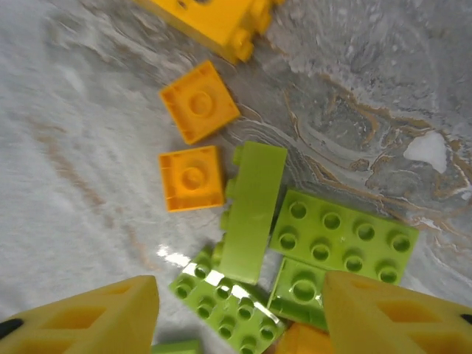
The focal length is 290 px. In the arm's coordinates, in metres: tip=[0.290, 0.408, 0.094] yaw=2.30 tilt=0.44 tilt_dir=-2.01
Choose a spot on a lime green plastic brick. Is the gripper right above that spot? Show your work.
Lime green plastic brick: pixel (252, 210)
Spot straight below the gripper: (254, 251)
Offset right in the picture ≈ 0.000 m
Offset up in the picture ≈ 0.019 m
Picture right, in the arm's axes = (cos(yaw), sin(yaw)) = (cos(2.30), sin(2.30)) = (-0.666, 0.746)
Picture up, in the arm's axes = (-sin(yaw), cos(yaw)) = (-0.746, -0.666)
Move = offset right × picture right + offset up × picture up = 0.000 × (-0.666, 0.746) + 0.019 × (-0.746, -0.666) = (-0.014, -0.013) m
Target = tip + move = (0.290, 0.408) + (-0.014, -0.013) = (0.276, 0.395) m
Length of the move = √((-0.014)² + (-0.013)²) = 0.019 m
Lined up (within 0.02 m)? 0.019 < 0.02, so yes
